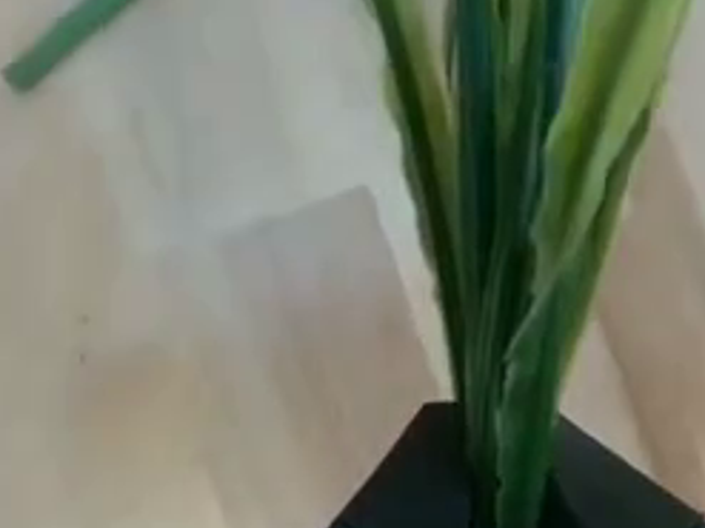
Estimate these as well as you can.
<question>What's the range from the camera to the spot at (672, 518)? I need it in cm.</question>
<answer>7.3 cm</answer>
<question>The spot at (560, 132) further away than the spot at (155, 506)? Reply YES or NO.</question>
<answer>NO</answer>
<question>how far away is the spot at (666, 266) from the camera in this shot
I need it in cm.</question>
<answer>16.4 cm</answer>
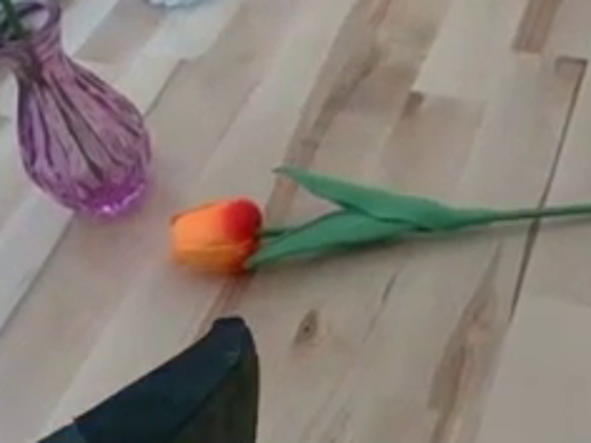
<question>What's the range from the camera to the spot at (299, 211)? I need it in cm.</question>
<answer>40.3 cm</answer>
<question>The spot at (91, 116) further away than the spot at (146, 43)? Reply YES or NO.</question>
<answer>NO</answer>
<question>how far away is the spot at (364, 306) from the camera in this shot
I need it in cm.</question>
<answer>36.0 cm</answer>
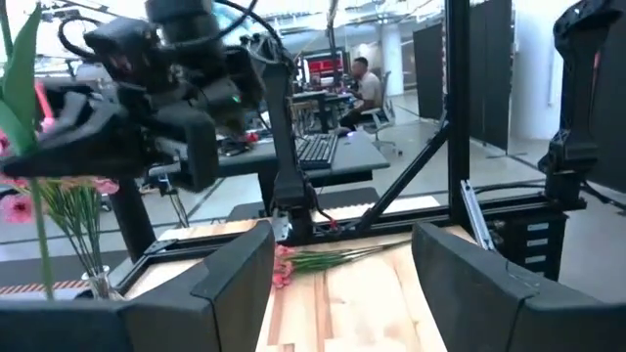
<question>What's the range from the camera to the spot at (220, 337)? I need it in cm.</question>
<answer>6.2 cm</answer>
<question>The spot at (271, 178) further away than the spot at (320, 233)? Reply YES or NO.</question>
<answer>YES</answer>
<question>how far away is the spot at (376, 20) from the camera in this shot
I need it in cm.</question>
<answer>450.1 cm</answer>
